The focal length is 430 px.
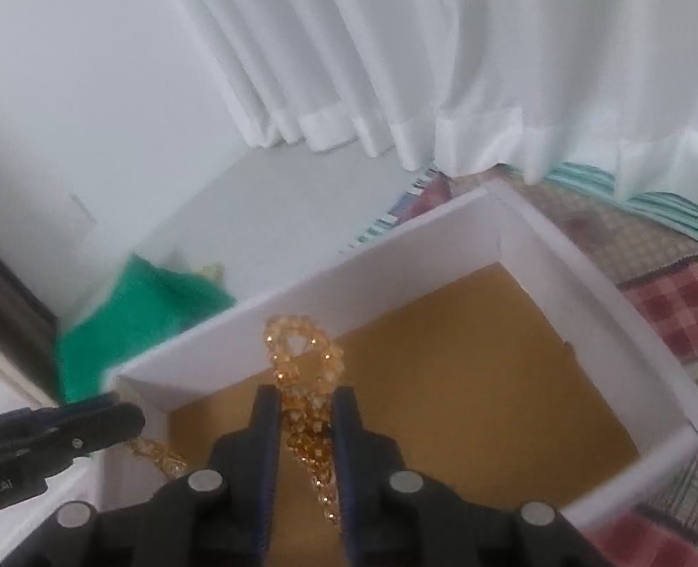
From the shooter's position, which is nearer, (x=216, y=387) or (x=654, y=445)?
(x=654, y=445)

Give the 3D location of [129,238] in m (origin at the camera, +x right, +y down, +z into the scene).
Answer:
(-0.512, -0.106, 0.911)

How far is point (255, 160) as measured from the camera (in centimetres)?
96.6

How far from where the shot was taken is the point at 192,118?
0.909 meters

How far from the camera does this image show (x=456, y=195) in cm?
55.6

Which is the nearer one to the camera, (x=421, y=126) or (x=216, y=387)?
(x=216, y=387)

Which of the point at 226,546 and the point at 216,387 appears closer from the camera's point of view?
the point at 226,546

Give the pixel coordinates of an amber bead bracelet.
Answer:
[303,359]

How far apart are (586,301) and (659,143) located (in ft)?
0.803

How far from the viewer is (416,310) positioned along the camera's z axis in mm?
460

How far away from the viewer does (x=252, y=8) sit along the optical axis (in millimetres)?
643

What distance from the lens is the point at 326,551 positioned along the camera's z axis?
0.310 metres

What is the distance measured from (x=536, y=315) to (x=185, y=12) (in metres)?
0.914

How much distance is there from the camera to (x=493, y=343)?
0.397 metres

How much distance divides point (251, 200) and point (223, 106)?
1.005 feet

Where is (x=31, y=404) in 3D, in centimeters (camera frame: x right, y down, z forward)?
(-68.9, 27.0, 72.8)

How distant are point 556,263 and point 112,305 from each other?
688mm

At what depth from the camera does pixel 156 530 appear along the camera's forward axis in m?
0.057
